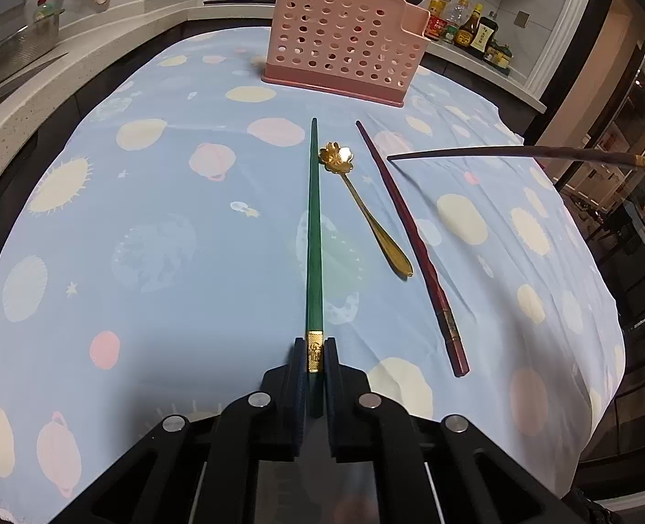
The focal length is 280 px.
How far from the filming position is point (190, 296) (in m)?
0.128

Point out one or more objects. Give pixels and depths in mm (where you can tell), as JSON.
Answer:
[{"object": "dark red chopstick", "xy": [519, 153]}, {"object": "pink perforated plastic basket", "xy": [342, 46], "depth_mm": 247}]

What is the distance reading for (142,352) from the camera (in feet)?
0.348

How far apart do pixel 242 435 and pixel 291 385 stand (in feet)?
0.094

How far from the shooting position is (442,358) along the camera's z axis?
0.138 m

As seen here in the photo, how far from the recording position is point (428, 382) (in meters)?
0.129

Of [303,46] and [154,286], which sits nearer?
[154,286]

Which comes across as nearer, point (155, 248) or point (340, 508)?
point (340, 508)

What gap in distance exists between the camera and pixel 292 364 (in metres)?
0.101

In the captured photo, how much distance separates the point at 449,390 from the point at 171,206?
195mm

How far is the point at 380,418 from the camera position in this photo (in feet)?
0.230

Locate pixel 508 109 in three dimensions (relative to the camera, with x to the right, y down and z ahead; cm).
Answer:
(73.8, -60.9, 80.7)

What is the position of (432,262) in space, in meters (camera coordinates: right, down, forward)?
(0.071, 0.000, 0.173)

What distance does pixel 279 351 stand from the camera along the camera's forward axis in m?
0.123

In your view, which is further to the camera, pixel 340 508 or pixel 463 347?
pixel 463 347

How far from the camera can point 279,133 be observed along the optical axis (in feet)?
0.712

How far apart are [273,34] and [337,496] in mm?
392

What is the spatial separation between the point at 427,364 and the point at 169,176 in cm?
20.0
